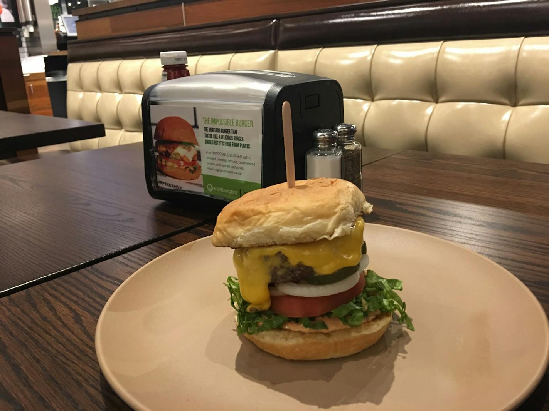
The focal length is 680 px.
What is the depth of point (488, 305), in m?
0.471
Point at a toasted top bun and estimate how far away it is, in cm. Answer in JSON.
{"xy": [291, 214], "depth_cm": 44.7}
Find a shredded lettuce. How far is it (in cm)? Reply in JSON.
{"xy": [344, 312], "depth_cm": 45.9}
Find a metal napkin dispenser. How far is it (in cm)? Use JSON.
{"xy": [231, 131], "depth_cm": 64.0}
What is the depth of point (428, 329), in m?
0.459
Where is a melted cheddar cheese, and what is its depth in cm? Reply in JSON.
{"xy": [295, 254], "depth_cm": 45.4}
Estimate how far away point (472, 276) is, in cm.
50.8
